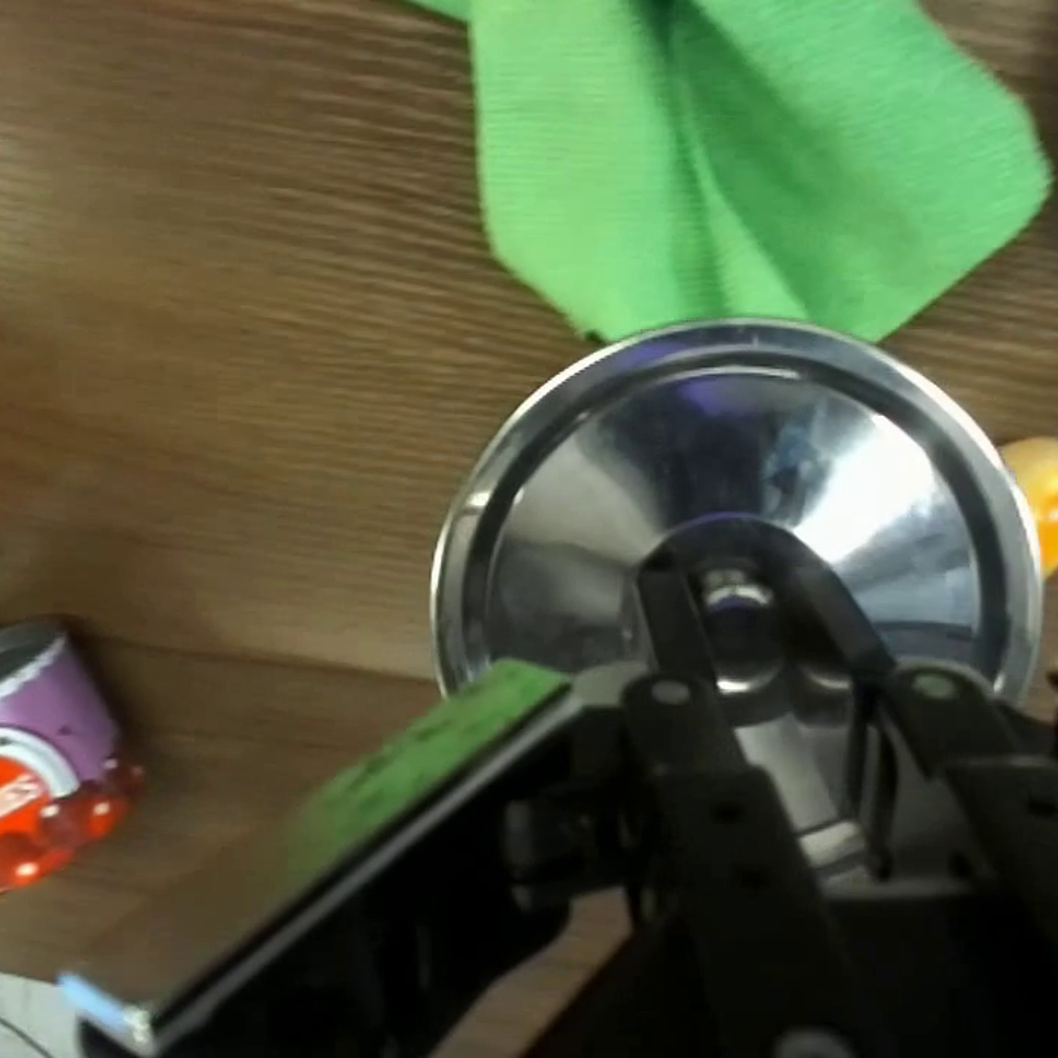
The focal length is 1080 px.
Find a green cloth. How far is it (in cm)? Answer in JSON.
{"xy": [763, 159], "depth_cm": 23.6}
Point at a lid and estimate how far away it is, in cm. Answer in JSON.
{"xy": [756, 420], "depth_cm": 17.7}
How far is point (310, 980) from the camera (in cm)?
8.9
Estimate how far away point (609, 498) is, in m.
0.18
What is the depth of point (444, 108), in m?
0.26
